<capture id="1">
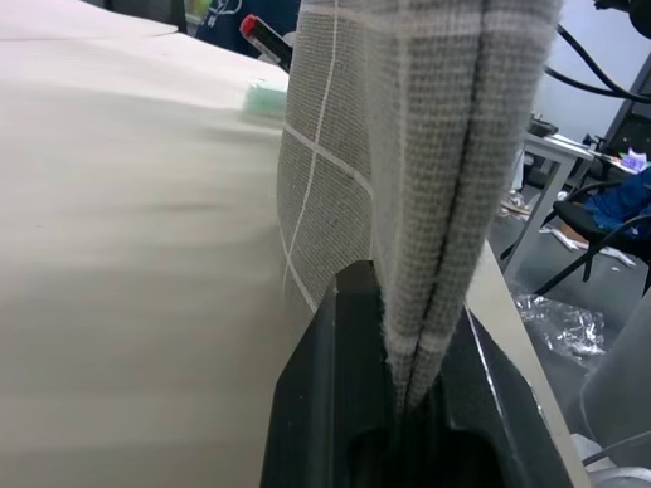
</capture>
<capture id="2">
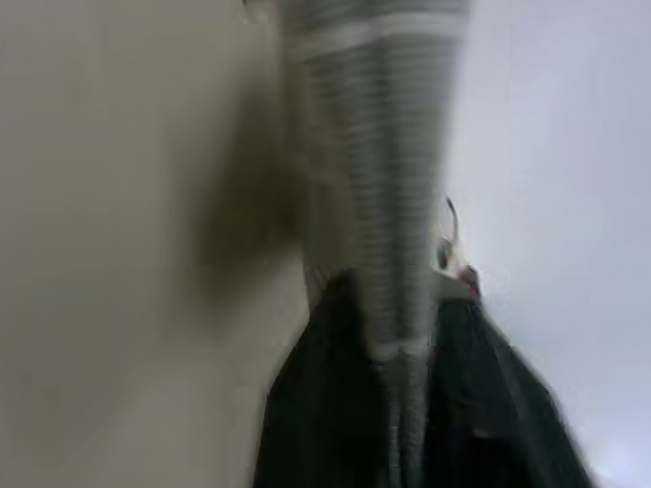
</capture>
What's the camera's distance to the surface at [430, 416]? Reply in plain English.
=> Somewhere near 6.1 centimetres.
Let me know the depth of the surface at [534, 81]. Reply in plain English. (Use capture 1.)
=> It's 5.7 centimetres away.
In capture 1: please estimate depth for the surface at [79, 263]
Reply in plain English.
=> Its depth is about 17.3 centimetres.
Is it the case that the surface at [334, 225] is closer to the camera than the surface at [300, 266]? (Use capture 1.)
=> Yes.
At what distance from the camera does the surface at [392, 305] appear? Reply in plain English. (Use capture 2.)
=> Estimated at 6.2 centimetres.
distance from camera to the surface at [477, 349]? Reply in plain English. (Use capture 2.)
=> Maybe 6.1 centimetres.
